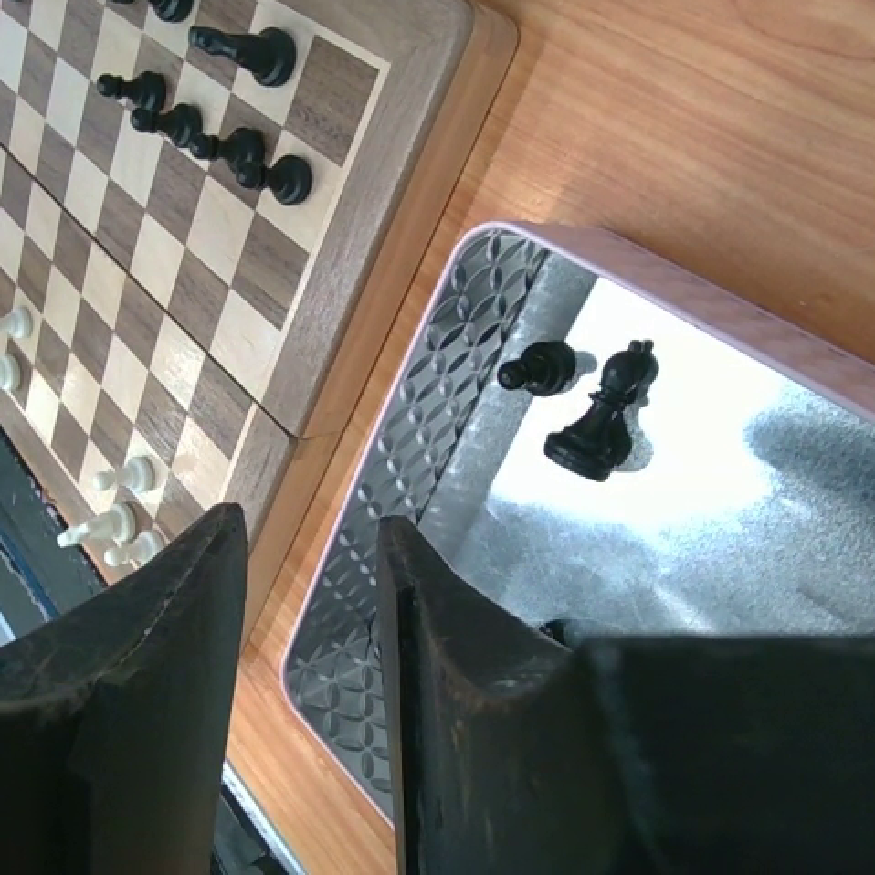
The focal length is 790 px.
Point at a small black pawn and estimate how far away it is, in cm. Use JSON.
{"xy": [145, 90], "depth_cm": 29.3}
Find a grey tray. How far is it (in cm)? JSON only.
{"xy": [817, 505], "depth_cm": 18.4}
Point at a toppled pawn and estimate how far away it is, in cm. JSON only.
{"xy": [112, 527], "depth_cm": 35.2}
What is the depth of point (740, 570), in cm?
19.8
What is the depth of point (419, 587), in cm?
10.3
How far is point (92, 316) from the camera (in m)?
0.356
